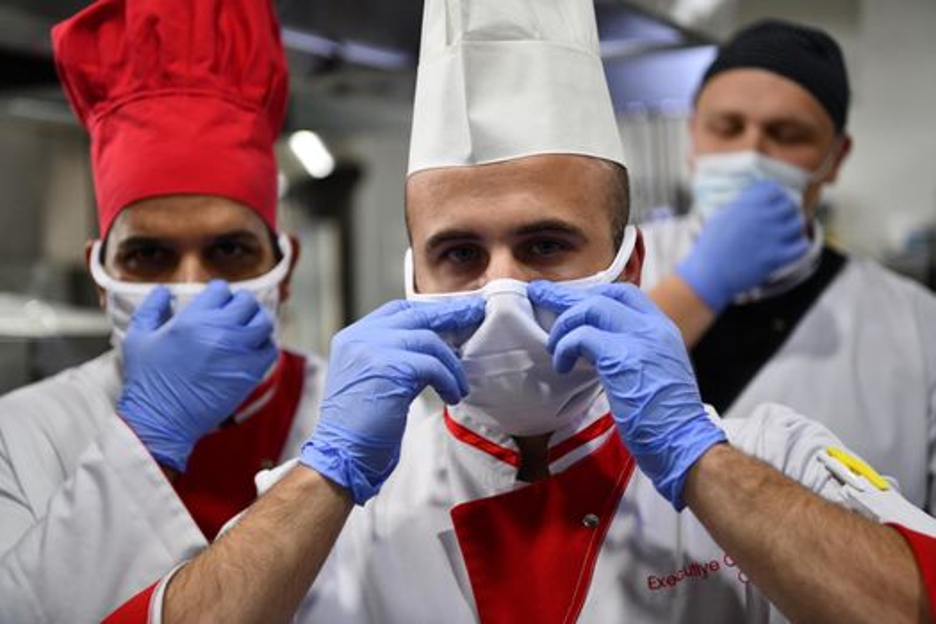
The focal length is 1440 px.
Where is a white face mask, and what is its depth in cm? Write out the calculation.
Location: (523, 355)
Opposite edges: (512, 434), (526, 284)
Size in pixels = √((526 - 512)² + (434 - 284)²) = 151 px
True size ≈ 12.1 cm
Depth = focal length · true size / size in pixels = 1440 · 12.1 / 151 = 115.4 cm
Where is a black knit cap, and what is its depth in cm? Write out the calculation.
Location: (790, 61)
Opposite edges: (731, 40), (847, 82)
Size in pixels = √((847 - 731)² + (82 - 40)²) = 123 px
True size ≈ 14.8 cm
Depth = focal length · true size / size in pixels = 1440 · 14.8 / 123 = 173.3 cm
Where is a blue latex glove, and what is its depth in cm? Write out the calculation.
Location: (635, 375)
Opposite edges: (550, 282), (692, 464)
Size in pixels = √((692 - 550)² + (464 - 282)²) = 231 px
True size ≈ 18.1 cm
Depth = focal length · true size / size in pixels = 1440 · 18.1 / 231 = 112.8 cm
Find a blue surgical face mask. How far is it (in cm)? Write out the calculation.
Location: (740, 177)
Opposite edges: (692, 184), (824, 172)
Size in pixels = √((824 - 692)² + (184 - 172)²) = 133 px
True size ≈ 15.8 cm
Depth = focal length · true size / size in pixels = 1440 · 15.8 / 133 = 171.1 cm
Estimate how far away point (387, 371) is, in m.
1.15
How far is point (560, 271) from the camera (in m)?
1.22
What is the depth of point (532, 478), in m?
1.25
